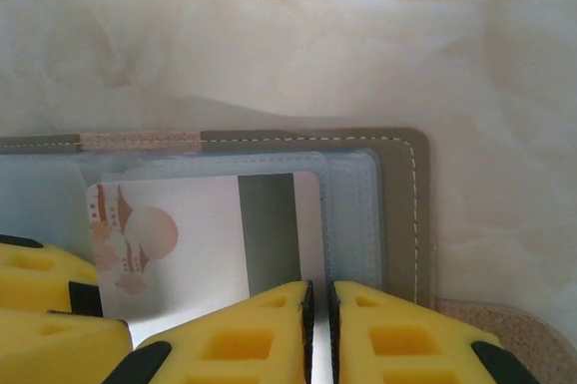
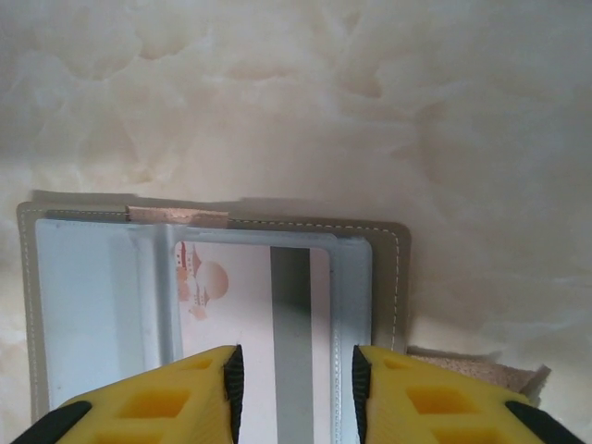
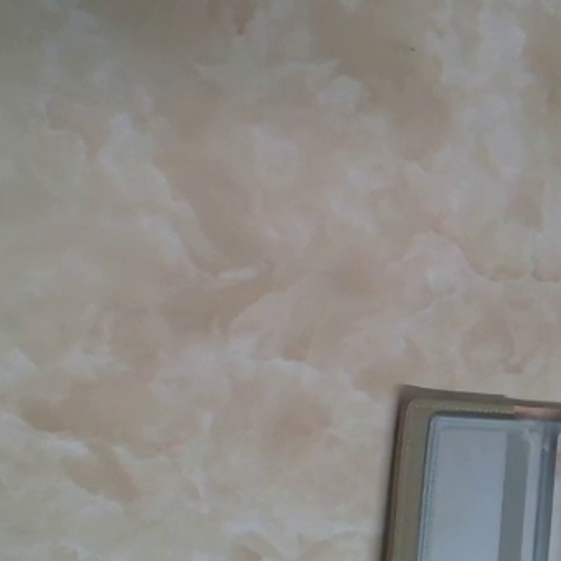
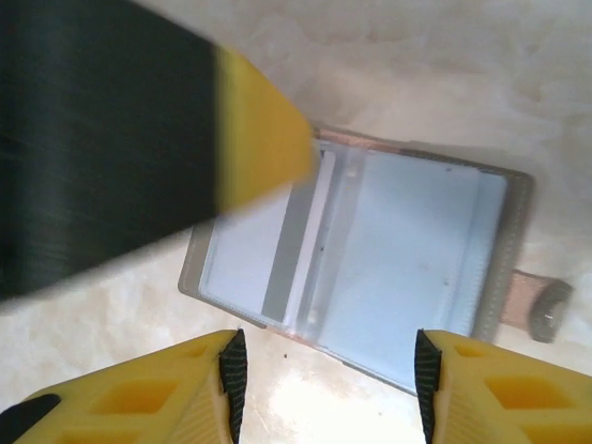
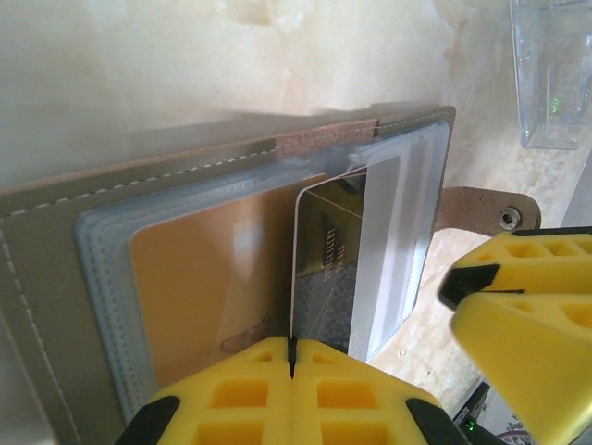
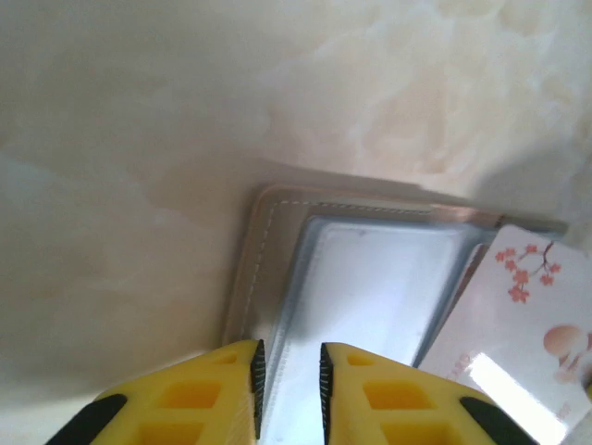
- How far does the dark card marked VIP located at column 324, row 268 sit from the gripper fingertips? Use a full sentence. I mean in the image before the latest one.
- The distance from the fingertips to the dark card marked VIP located at column 324, row 268 is 24mm.
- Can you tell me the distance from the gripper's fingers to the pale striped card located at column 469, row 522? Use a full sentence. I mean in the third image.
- The straight-line distance between the gripper tips and the pale striped card located at column 469, row 522 is 212mm.
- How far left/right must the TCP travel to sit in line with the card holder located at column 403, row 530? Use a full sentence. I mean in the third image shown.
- To line the gripper up with the card holder located at column 403, row 530, it needs to move 60mm right.
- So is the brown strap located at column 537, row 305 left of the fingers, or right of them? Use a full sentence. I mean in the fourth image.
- Relative to my fingers, the brown strap located at column 537, row 305 is on my right.
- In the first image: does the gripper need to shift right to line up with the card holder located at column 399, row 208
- yes
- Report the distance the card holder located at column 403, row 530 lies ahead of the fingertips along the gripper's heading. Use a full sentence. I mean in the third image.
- For the fingertips to be even with the card holder located at column 403, row 530, the arm must advance 126mm.
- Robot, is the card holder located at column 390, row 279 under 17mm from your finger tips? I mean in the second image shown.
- no
